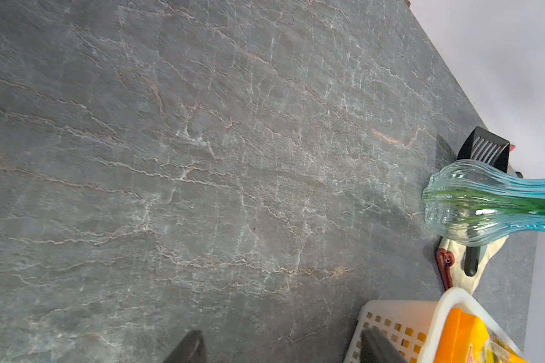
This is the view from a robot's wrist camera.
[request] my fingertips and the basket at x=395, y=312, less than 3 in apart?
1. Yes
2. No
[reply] 2. No
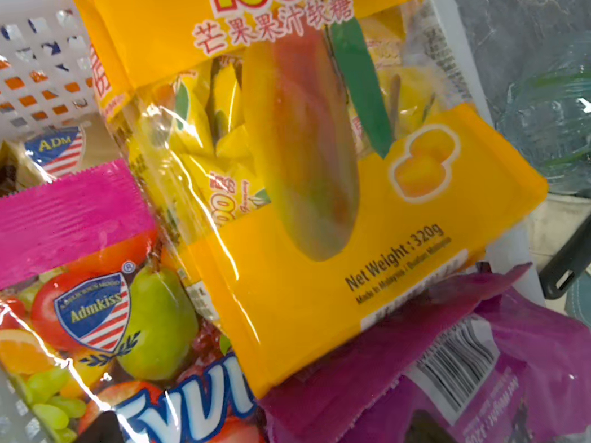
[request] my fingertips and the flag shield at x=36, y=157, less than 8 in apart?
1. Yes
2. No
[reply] 1. Yes
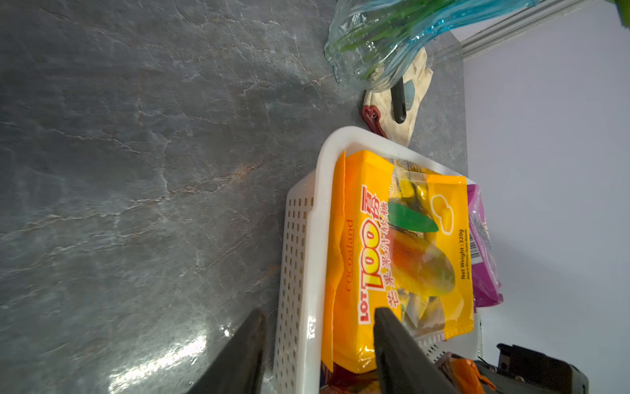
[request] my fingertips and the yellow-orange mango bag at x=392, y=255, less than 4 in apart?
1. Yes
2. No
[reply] 1. Yes
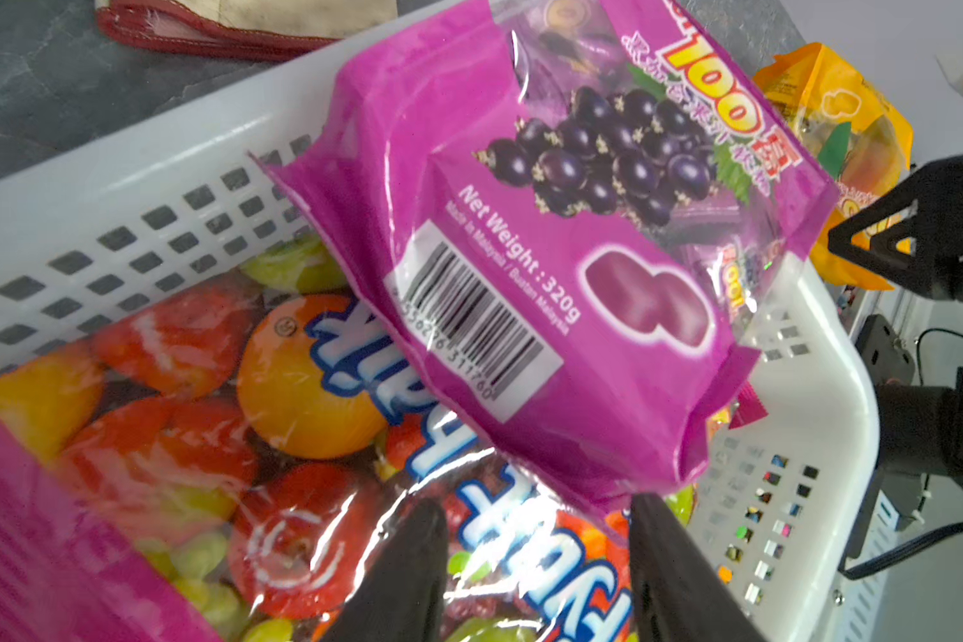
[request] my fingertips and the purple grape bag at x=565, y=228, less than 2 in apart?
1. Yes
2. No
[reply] 2. No
